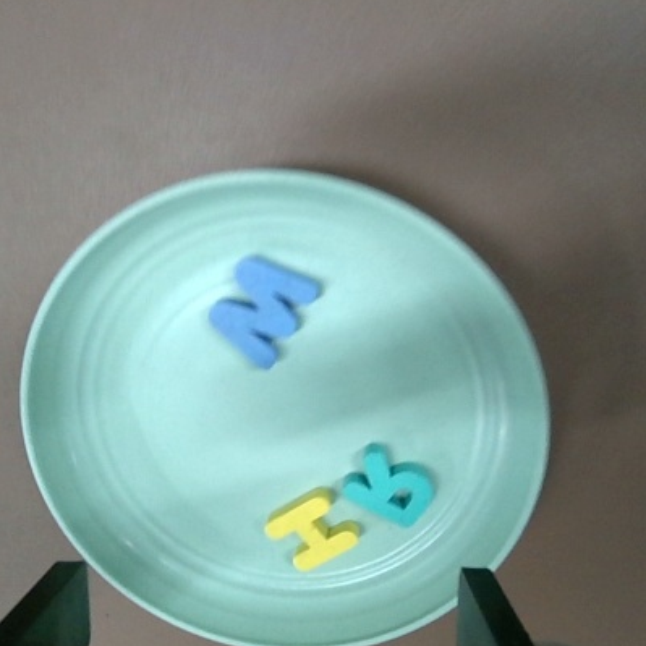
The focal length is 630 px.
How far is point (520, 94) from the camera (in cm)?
21.3
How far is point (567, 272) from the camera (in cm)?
23.1
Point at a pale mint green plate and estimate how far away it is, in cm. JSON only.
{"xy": [164, 452], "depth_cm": 26.8}
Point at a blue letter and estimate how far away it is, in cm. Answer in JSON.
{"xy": [263, 310], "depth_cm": 24.0}
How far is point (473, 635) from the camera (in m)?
0.13
